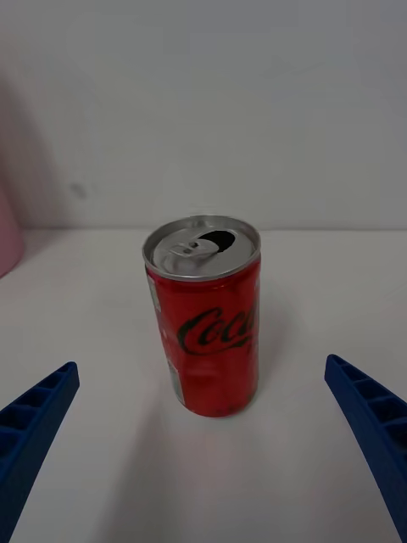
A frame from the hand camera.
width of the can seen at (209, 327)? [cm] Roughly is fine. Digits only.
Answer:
5
